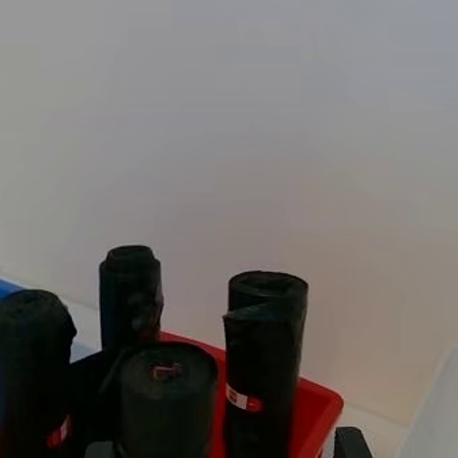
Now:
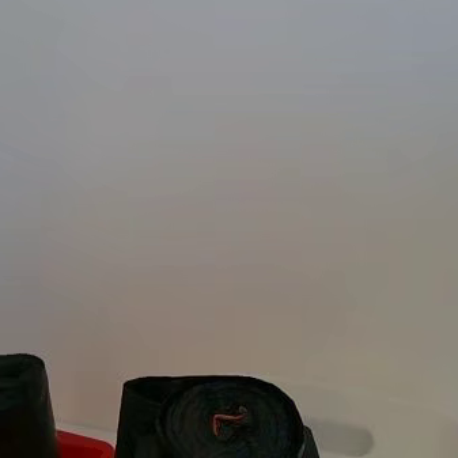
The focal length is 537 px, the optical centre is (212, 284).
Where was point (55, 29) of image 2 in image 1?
out of view
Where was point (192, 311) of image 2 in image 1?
[441, 276]
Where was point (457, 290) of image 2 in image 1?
out of view
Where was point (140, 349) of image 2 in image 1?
[370, 311]
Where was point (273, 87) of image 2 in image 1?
out of view
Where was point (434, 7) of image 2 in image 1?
out of view
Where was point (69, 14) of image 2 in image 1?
out of view
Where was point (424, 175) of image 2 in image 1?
out of view
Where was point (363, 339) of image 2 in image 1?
out of view
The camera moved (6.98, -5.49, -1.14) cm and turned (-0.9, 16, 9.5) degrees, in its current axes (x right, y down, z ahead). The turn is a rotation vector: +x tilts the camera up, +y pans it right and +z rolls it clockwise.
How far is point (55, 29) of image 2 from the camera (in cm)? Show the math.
Same point in image 1: out of view, so can't triangulate
Estimated depth ≈ 38.3 cm
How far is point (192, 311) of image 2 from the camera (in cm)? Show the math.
Same point in image 1: (441, 276)
Lens distortion: small
With the camera's turn undone = (441, 276) rotated by (0.9, -16, -9.5) degrees = (275, 245)
Parallax in x = 275 - 192 = 83 px
Pixels from centre = 275 - 212 = 63 px
Depth = (focal length · move right - pixels from centre · move ahead) / parallax = (537 · 6.98 - 63 · (-1.14)) / 83 = (3748.26 - (-71.82)) / 83 = 3820.08 / 83 = 46.0 cm
